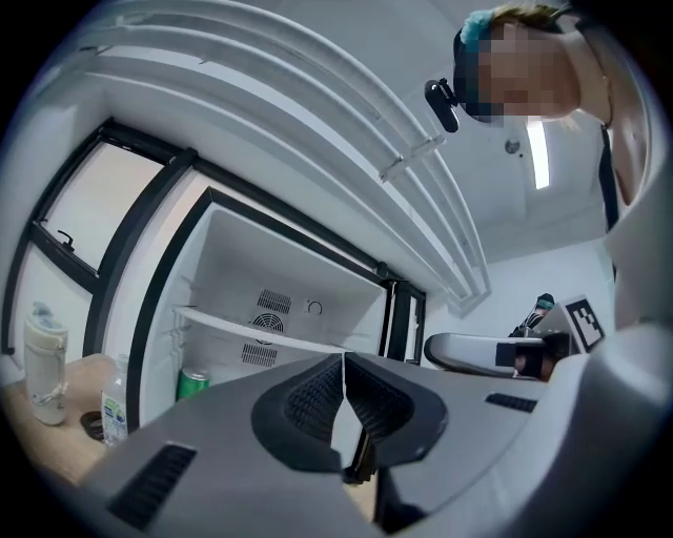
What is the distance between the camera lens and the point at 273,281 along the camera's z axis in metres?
0.410

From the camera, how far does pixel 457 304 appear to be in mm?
2086

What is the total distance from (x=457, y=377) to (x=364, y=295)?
318 mm

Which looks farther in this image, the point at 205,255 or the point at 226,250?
the point at 226,250

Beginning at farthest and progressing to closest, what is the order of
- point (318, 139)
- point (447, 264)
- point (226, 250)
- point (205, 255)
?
1. point (447, 264)
2. point (318, 139)
3. point (226, 250)
4. point (205, 255)

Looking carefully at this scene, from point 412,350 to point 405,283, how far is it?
1.694 meters

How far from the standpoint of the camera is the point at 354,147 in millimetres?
729

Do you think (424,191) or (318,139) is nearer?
(318,139)

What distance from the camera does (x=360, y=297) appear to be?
389 mm

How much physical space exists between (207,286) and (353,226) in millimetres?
928

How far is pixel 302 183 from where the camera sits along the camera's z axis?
2.608 feet

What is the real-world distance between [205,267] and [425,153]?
39.00 inches

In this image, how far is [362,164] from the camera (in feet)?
2.782

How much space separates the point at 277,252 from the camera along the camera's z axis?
0.276 metres

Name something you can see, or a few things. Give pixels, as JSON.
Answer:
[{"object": "clear bottle", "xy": [113, 405]}, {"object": "shelf", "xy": [243, 328]}]

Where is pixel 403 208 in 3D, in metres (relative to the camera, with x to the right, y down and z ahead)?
(0.479, -0.472, 1.087)

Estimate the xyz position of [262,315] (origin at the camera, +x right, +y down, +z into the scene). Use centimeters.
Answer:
(-19.2, 11.1, 36.7)

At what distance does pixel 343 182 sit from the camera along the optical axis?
941 mm
